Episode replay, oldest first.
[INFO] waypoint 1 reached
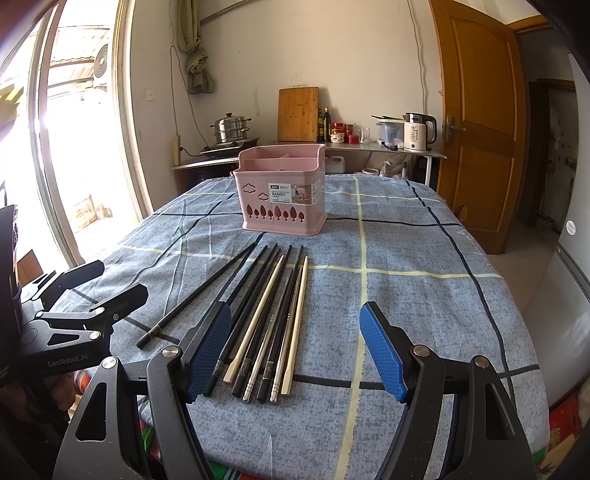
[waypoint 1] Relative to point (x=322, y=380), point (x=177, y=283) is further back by 12.4 cm.
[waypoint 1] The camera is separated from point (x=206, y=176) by 156.3 cm.
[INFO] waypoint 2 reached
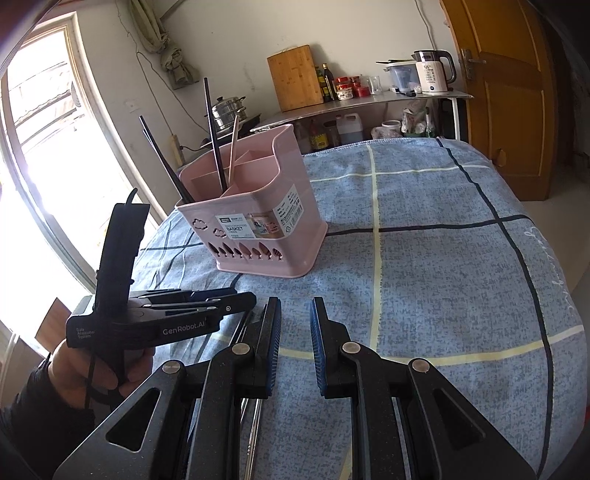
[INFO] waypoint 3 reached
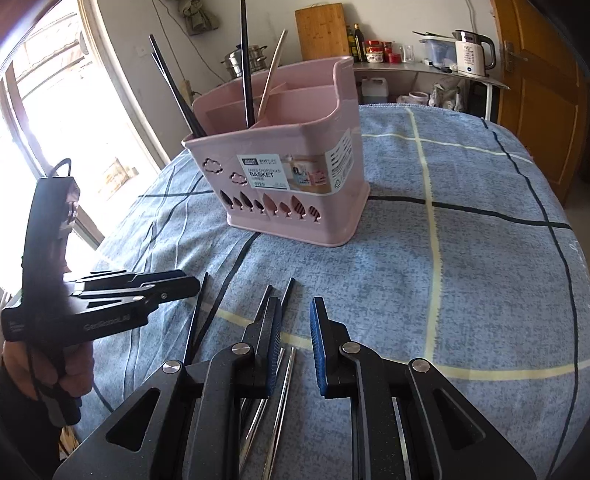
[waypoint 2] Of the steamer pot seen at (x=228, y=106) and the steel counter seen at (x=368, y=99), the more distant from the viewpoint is the steamer pot.
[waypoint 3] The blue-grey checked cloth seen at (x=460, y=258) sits 14.6 cm from the camera.
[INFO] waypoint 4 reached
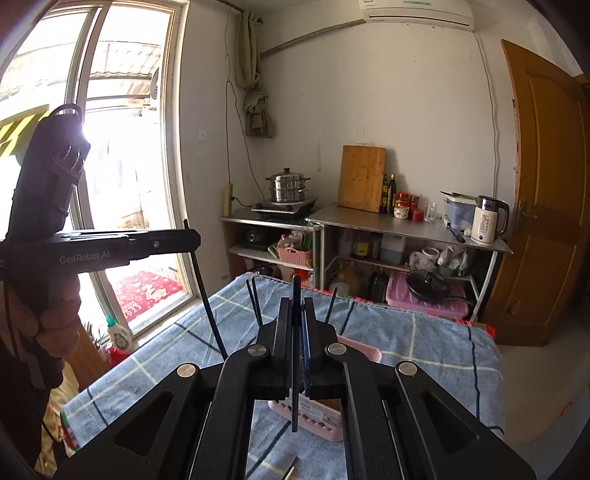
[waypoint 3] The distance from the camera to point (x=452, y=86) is 78.5 cm.
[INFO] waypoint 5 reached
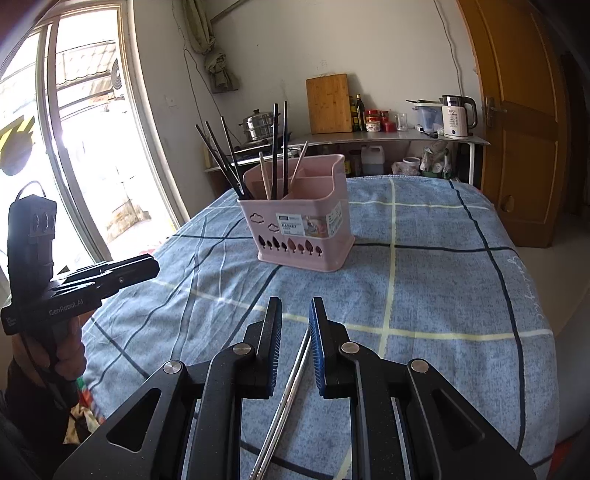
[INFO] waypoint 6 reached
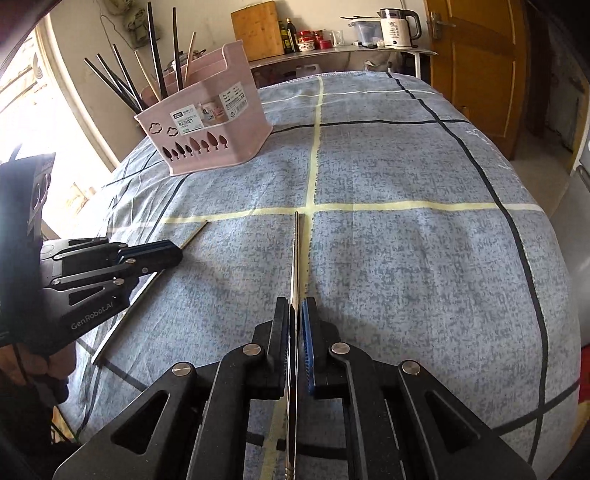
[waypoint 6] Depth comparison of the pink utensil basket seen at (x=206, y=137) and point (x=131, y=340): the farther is the pink utensil basket seen at (x=206, y=137).
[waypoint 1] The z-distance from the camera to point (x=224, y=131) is 137.9 cm.
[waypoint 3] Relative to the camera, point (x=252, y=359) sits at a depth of 7.4 cm.
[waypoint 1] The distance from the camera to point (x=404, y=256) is 29.6 cm.
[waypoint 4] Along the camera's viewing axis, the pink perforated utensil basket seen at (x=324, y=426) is 25.7 cm out.
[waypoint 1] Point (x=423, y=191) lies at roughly 53.8 cm from the camera.
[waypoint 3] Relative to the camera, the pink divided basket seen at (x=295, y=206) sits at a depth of 18.4 cm.
